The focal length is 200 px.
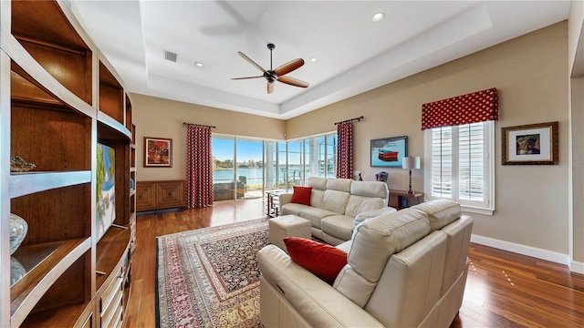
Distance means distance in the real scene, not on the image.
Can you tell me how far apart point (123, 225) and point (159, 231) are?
1.83 meters

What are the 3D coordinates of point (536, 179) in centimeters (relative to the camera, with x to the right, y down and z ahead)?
(330, 22, 275)

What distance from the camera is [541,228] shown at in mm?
2695

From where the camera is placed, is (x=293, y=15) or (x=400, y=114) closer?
(x=293, y=15)

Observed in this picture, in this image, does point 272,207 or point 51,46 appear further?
point 272,207

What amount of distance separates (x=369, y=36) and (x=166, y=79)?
14.8 ft

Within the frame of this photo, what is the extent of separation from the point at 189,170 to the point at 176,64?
2.77 meters

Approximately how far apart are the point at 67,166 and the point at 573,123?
15.2 feet

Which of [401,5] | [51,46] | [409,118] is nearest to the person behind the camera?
[51,46]

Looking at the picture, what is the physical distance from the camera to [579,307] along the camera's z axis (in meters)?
1.79

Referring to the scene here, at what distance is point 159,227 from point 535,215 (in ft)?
19.8

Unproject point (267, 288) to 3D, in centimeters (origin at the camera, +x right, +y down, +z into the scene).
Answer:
(-16, 84, 137)

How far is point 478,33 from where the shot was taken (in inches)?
107

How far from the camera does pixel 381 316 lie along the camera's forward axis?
3.03 feet

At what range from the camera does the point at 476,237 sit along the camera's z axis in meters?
3.22

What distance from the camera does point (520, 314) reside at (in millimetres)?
1724

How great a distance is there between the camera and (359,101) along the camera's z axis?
5.06 m

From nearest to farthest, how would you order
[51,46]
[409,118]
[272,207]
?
[51,46] < [409,118] < [272,207]

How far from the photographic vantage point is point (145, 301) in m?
1.87

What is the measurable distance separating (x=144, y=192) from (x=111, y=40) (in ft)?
10.9

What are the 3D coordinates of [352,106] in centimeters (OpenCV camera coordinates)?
(157, -150, 525)

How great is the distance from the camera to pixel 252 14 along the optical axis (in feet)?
9.05
